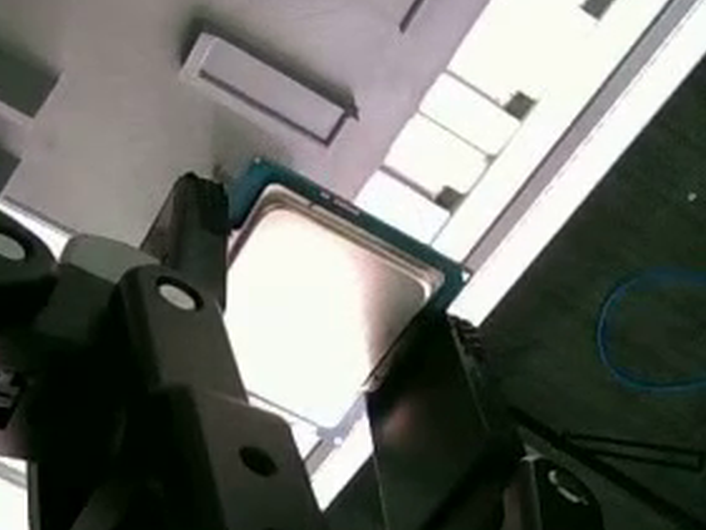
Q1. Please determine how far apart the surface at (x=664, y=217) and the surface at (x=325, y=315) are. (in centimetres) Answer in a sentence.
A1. In the real scene, the surface at (x=664, y=217) and the surface at (x=325, y=315) are separated by 124.4 cm, point to point.

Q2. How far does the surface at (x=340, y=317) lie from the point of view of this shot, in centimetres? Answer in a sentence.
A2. The surface at (x=340, y=317) sits 14.9 cm from the camera.

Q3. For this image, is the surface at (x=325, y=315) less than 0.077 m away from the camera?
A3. No.

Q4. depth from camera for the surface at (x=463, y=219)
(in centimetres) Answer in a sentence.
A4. The distance from the camera to the surface at (x=463, y=219) is 36.9 cm.

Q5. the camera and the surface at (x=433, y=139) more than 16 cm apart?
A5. Yes.

